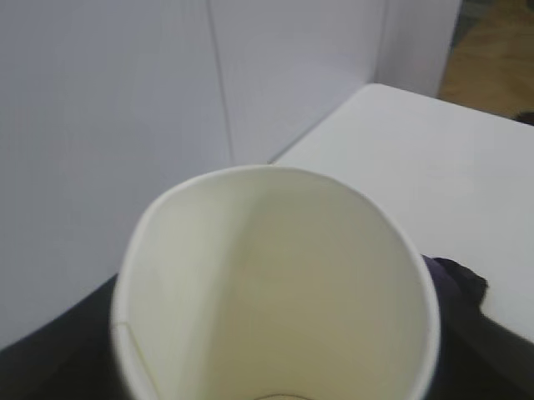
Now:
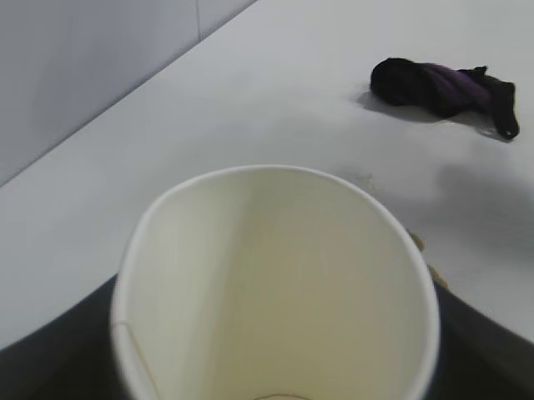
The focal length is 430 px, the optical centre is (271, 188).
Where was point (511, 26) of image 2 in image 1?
[487, 193]
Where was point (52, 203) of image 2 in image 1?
hidden
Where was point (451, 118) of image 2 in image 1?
hidden
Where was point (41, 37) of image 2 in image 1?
[90, 227]
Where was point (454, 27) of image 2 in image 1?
[435, 191]
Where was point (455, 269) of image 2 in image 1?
out of view
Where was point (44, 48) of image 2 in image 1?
[92, 234]
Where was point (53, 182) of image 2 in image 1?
hidden
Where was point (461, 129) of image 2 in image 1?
hidden
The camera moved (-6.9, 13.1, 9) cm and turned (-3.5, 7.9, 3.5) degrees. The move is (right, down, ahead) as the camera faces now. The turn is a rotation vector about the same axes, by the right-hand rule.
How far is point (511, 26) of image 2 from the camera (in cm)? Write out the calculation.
Match in image 1: (487, 193)
Lens distortion: small
With the camera's turn undone = (487, 193) rotated by (3.5, -7.9, -3.5) degrees = (417, 156)
Shift in y = 156 - 26 = 130 px
Pixels from centre = 156 - 188 = -32 px
Depth = (focal length * move down - pixels from centre * move ahead) / shift = (430 * 13.1 - (-32) * 9) / 130 = (5633 - (-288)) / 130 = 5921 / 130 = 45.5 cm
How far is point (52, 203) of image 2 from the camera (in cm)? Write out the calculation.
Match in image 1: hidden, so can't triangulate
Depth by eye ≈ 32.1 cm
